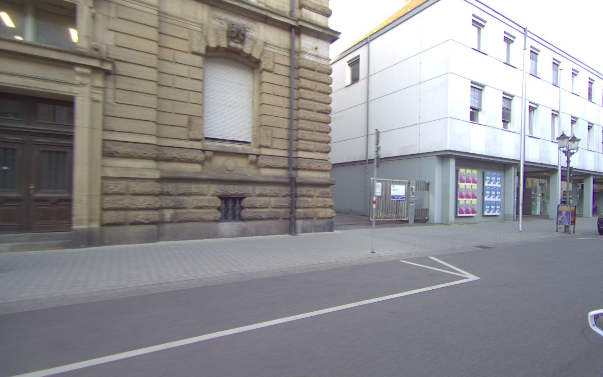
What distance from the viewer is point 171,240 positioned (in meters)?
8.86

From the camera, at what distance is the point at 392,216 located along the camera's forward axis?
15251 millimetres

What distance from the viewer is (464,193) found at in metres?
17.6

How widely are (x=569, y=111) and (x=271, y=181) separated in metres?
25.0

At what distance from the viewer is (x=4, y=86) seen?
23.4 ft

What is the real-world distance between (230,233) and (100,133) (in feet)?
14.7

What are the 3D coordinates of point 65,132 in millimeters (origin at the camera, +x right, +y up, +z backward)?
(-6224, 1466, -8080)

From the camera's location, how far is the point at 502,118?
19.3 metres

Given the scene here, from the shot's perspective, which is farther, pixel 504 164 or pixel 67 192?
pixel 504 164

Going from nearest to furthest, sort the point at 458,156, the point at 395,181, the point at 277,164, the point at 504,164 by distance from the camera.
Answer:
1. the point at 277,164
2. the point at 395,181
3. the point at 458,156
4. the point at 504,164

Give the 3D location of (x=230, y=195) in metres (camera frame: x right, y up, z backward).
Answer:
(-2.46, -0.17, -10.36)

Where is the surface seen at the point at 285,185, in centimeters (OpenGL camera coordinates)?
(-67, 17, -1106)

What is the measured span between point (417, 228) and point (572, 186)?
29835 mm

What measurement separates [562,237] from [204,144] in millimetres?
13367

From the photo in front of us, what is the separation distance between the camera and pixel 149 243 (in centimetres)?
824

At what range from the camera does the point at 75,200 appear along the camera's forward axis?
7660mm

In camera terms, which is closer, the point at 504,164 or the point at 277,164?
the point at 277,164

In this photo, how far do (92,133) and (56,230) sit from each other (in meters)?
2.54

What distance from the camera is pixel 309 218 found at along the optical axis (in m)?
11.4

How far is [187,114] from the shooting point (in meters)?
9.44

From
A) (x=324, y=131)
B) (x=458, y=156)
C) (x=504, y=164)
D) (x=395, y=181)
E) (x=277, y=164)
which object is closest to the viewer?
(x=277, y=164)

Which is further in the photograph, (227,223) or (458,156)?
(458,156)

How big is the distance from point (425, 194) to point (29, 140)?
1621 centimetres
